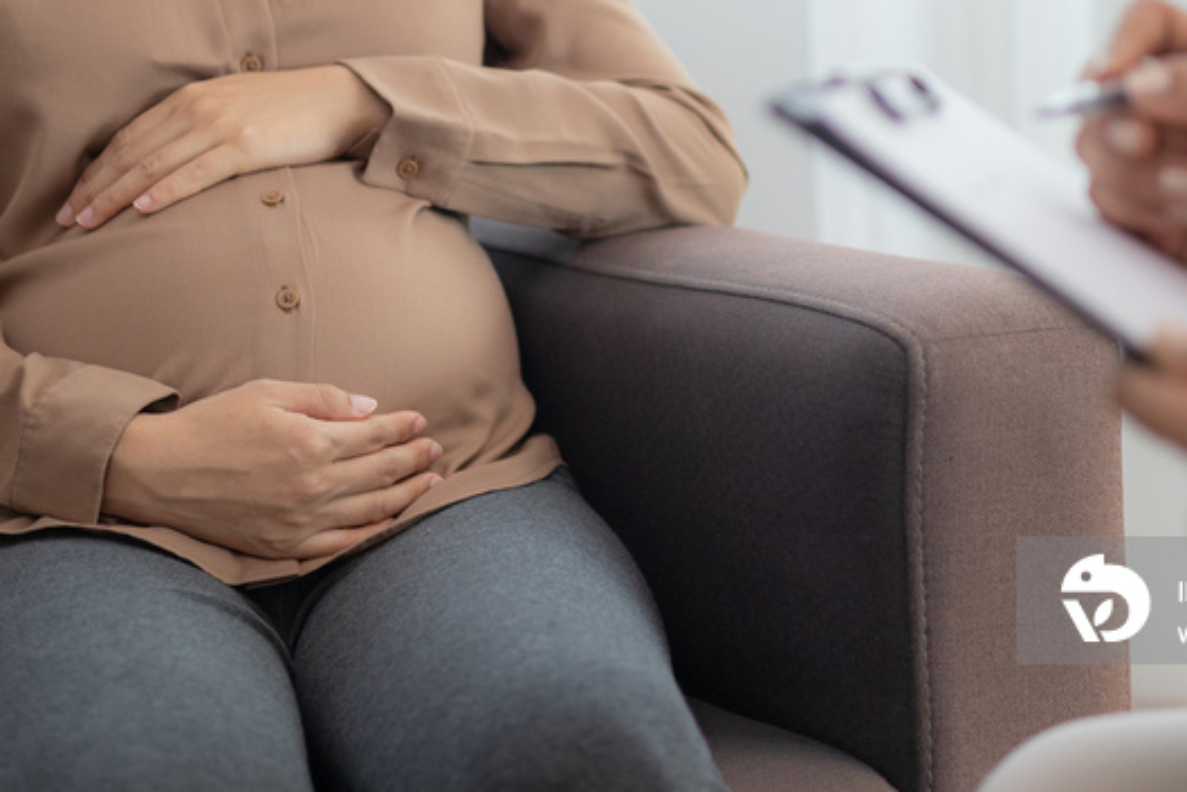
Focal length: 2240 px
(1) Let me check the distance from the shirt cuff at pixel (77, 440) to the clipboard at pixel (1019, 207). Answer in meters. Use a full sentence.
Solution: From the shirt cuff at pixel (77, 440) to the clipboard at pixel (1019, 207) it is 0.69 metres.
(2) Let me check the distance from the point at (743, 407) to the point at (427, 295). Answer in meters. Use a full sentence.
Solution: From the point at (743, 407) to the point at (427, 295) it is 0.26 metres.
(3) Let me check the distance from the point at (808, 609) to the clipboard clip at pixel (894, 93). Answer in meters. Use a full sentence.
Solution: From the point at (808, 609) to the clipboard clip at pixel (894, 93) it is 0.49 metres.
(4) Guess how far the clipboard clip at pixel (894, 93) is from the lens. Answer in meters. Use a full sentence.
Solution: Relative to the camera, the clipboard clip at pixel (894, 93) sits at a depth of 1.02 metres.
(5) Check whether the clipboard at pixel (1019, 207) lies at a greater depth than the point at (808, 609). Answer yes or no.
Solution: no
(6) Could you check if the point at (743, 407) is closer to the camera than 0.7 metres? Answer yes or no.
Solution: no
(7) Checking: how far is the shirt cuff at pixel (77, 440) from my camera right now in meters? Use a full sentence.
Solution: In camera coordinates, the shirt cuff at pixel (77, 440) has a depth of 1.41 metres.
